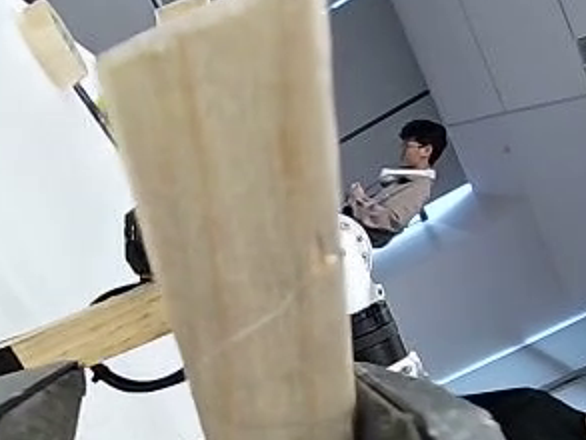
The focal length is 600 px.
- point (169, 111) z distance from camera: 3 inches
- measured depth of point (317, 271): 3 inches
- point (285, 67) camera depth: 3 inches
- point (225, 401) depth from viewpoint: 3 inches
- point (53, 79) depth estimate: 36 inches
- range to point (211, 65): 3 inches
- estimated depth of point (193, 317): 3 inches
